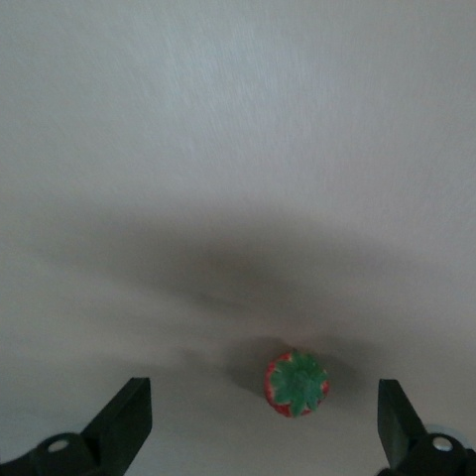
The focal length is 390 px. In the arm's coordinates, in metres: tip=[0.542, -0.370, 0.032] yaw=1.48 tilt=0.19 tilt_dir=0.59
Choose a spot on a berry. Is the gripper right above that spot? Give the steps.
Berry: pixel (297, 383)
Spot straight below the gripper: (261, 345)
Error right in the picture ≈ 0.016 m
Error up in the picture ≈ -0.012 m
Picture right, in the arm's axes = (cos(yaw), sin(yaw)) = (cos(1.48), sin(1.48)) = (0.091, 0.996)
Picture up, in the arm's axes = (-sin(yaw), cos(yaw)) = (-0.996, 0.091)
Move = error right × picture right + error up × picture up = 0.016 × (0.091, 0.996) + (-0.012) × (-0.996, 0.091) = (0.013, 0.015) m
New position = tip + move = (0.542, -0.370) + (0.013, 0.015) = (0.555, -0.355) m
Length of the move = √(0.013² + 0.015²) = 0.01985 m
Lined up (within 0.02 m)? 0.01985 < 0.02, so yes
